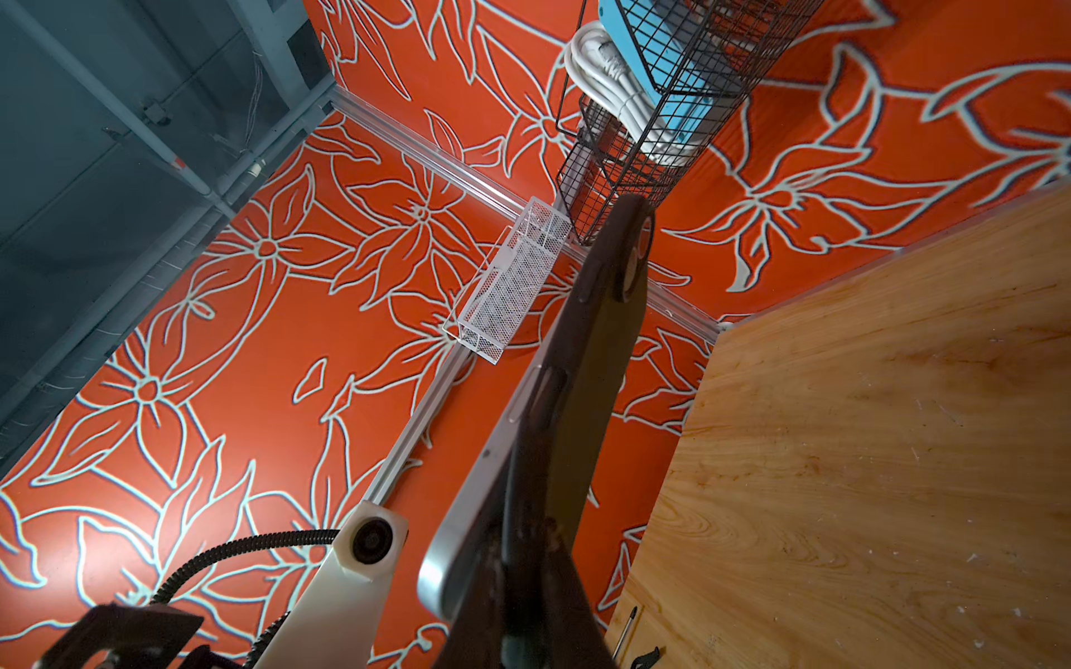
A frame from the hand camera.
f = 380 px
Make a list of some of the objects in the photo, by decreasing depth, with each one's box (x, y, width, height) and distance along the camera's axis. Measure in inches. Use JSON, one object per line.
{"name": "white mesh basket", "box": [450, 197, 121, 166], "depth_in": 26.4}
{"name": "white power strip", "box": [563, 21, 133, 146], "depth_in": 14.9}
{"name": "blue box", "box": [599, 0, 144, 144], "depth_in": 11.4}
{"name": "small black object", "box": [353, 517, 40, 48], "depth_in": 8.3}

